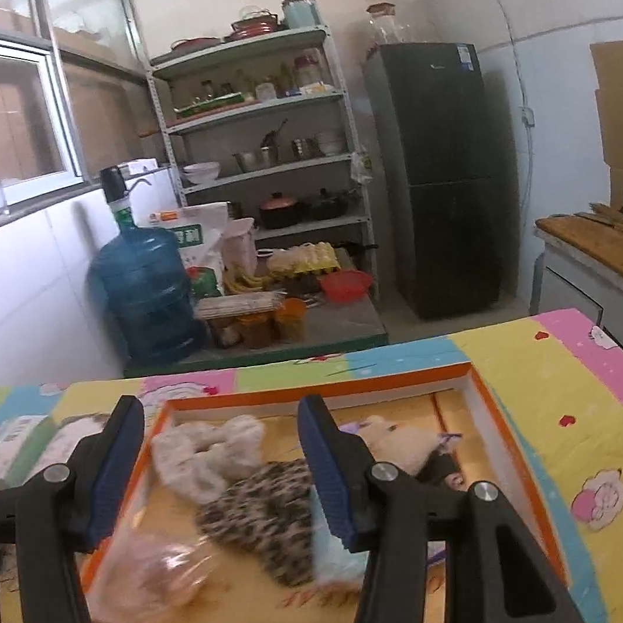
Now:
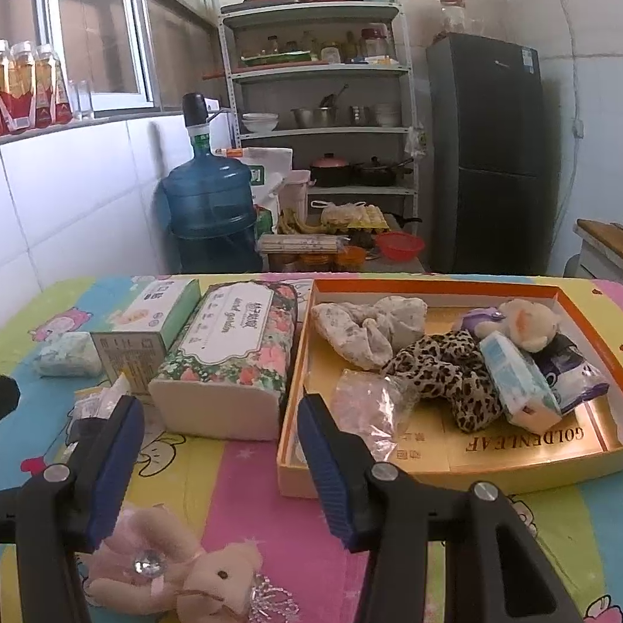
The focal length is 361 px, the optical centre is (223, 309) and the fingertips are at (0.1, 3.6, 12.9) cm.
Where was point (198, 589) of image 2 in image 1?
out of view
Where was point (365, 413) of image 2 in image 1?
[141, 576]
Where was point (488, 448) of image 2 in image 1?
[308, 604]
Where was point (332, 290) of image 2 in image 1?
[189, 407]
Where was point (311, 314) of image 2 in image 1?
[148, 447]
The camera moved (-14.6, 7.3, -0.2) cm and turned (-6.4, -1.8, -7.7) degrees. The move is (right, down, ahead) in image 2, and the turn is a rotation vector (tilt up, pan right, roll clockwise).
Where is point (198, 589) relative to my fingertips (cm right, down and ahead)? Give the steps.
In image 1: out of view, so can't triangulate
Estimated depth ≈ 12.1 cm
Right of the camera ≈ -1.1 cm
Down from the camera ≈ 12.2 cm
Offset = (right, down, depth) - fingertips = (-1.1, 12.2, 12.1) - (0.1, 3.6, 12.9) = (-1.2, 8.6, -0.8) cm
Between the fingers? no
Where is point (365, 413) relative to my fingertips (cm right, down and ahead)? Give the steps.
In image 1: (141, 576)
Lens distortion: too large to triangulate
Estimated depth ≈ 19.2 cm
Right of the camera ≈ 8.3 cm
Down from the camera ≈ 6.1 cm
Offset = (right, down, depth) - fingertips = (8.3, 6.1, 19.2) - (0.1, 3.6, 12.9) = (8.2, 2.5, 6.3) cm
Between the fingers? no
